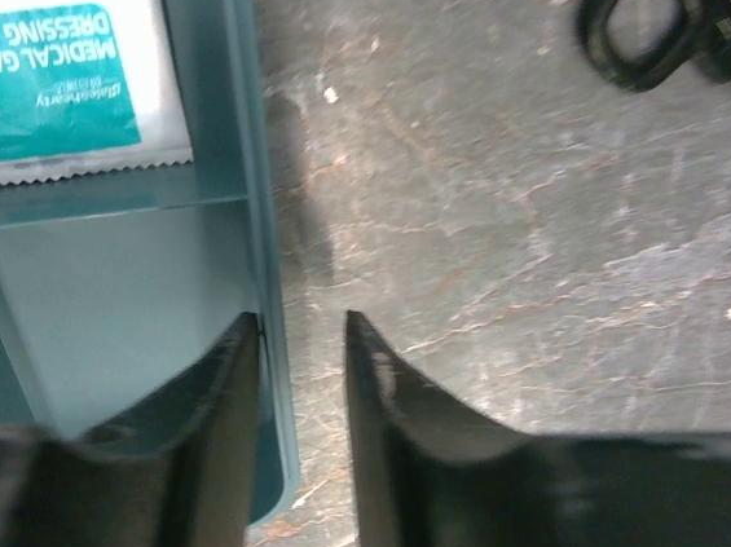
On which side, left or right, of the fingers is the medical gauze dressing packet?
Left.
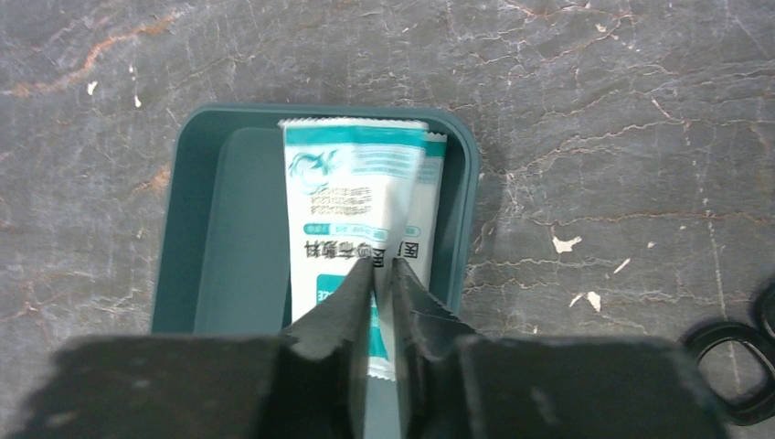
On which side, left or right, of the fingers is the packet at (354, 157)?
Left.
